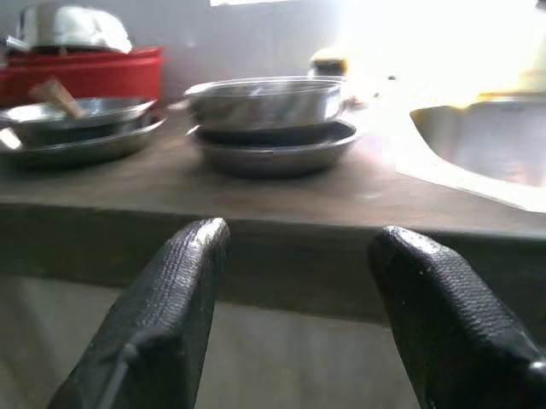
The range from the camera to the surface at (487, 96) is 25.3 in.
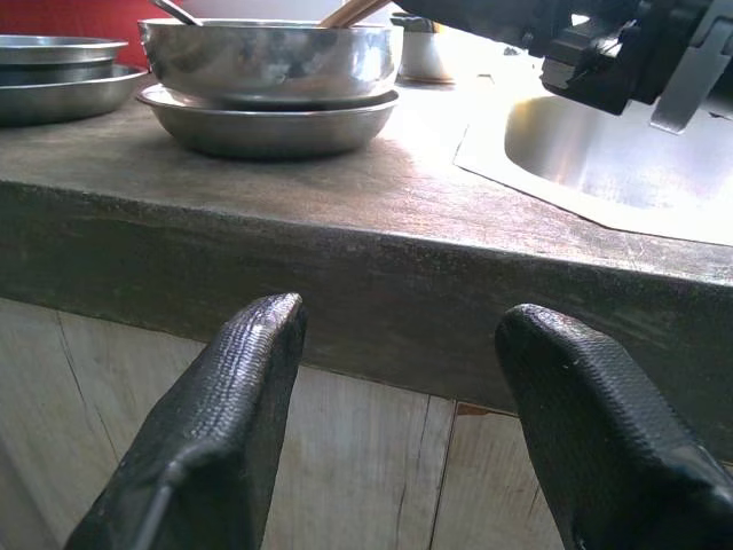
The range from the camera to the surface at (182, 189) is 8.7 in.
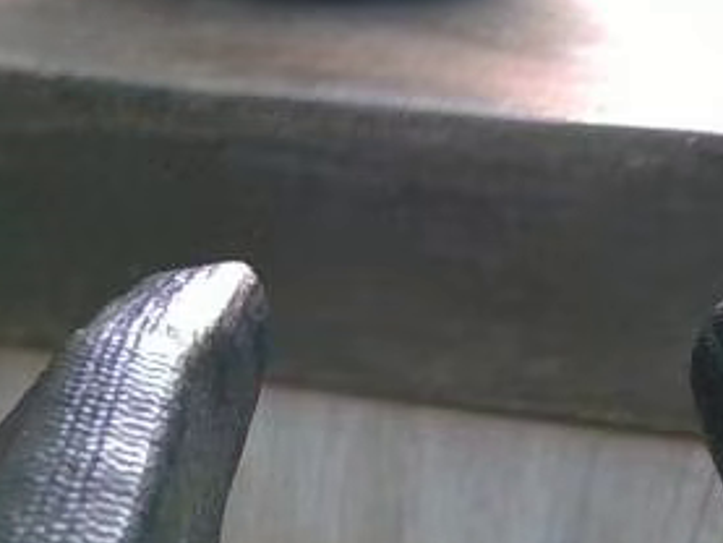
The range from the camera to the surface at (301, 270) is 9.9 in.
